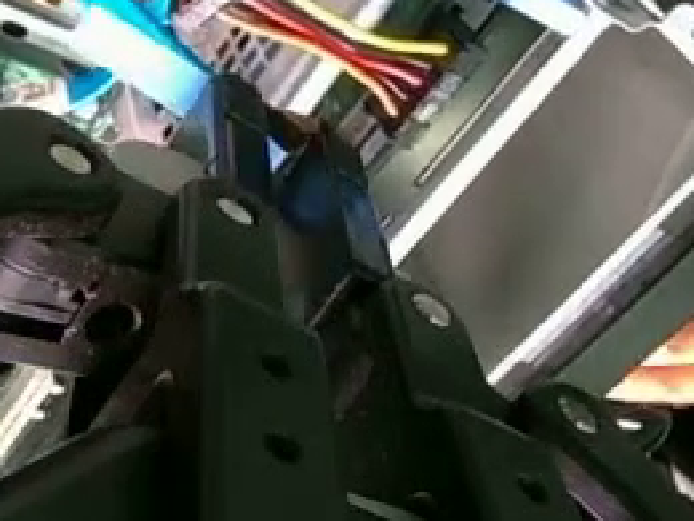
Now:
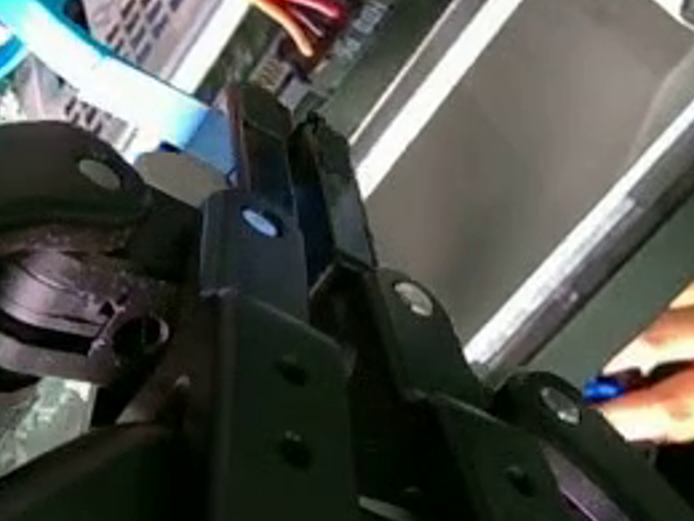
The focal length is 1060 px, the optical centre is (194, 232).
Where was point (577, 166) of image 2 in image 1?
[614, 190]
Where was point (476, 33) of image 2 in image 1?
[534, 91]
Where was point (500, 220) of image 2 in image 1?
[543, 233]
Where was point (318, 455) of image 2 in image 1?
on the gripper
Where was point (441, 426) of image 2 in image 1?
on the gripper
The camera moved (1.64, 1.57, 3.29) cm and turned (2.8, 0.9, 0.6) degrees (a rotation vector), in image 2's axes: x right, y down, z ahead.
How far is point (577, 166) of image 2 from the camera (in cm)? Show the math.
In image 1: (614, 190)
Lens distortion: small
With the camera's turn undone = (614, 190) rotated by (-2.8, -0.9, -0.6) degrees = (594, 238)
Parallax in y = 238 − 166 = 72 px
Pixels from centre = 238 − 232 = 6 px
Depth = (focal length × move down − pixels from centre × move ahead) ÷ parallax = (1060 × 1.57 − 6 × 3.29) ÷ 72 = (1664.2 − 19.74) ÷ 72 = 1644.46 ÷ 72 = 22.8 cm
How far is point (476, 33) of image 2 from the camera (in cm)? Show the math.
In image 1: (534, 91)
Lens distortion: small
With the camera's turn undone = (534, 91) rotated by (-2.8, -0.9, -0.6) degrees = (513, 141)
Parallax in y = 141 − 33 = 108 px
Pixels from centre = 141 − 232 = -91 px
Depth = (focal length × move down − pixels from centre × move ahead) ÷ parallax = (1060 × 1.57 − (-91) × 3.29) ÷ 108 = (1664.2 − (-299.39)) ÷ 108 = 1963.59 ÷ 108 = 18.2 cm
